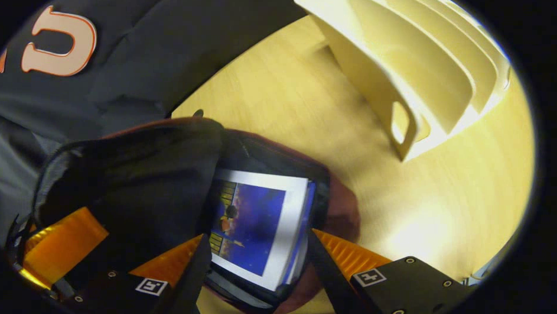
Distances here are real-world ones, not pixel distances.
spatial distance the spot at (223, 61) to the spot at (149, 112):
0.328 m
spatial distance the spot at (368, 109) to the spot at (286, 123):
0.153 m
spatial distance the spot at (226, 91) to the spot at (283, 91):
0.180 m
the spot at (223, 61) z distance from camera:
0.472 m
